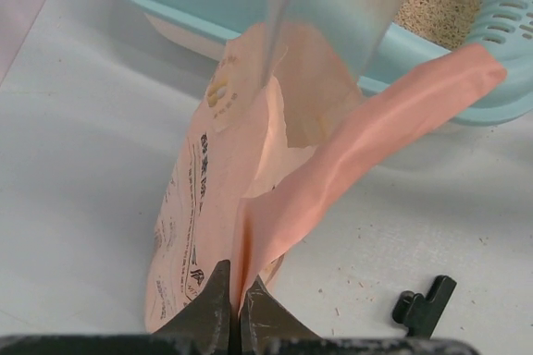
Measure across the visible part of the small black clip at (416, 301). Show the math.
Real span ≈ 4.4 cm
Edge pixels: (401, 294), (441, 313)
Span in the image = √((441 - 401)² + (313 - 294)²) = 44 px
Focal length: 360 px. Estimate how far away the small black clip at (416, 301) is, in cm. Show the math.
Depth = focal length × real span / span in the image = 360 × 4.4 / 44 = 36.0 cm
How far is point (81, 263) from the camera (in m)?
0.405
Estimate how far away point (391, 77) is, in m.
0.314
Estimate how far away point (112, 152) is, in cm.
42.5
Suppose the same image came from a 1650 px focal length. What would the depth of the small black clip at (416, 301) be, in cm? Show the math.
Depth = focal length × real span / span in the image = 1650 × 4.4 / 44 = 165.0 cm
